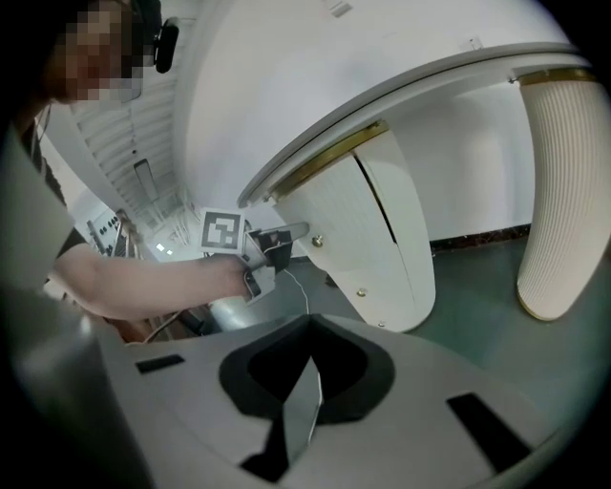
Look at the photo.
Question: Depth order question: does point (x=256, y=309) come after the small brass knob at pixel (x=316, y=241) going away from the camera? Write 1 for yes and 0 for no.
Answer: 1

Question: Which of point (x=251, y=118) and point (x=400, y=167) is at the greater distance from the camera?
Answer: point (x=251, y=118)

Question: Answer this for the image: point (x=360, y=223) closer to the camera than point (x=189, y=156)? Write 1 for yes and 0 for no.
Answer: 1

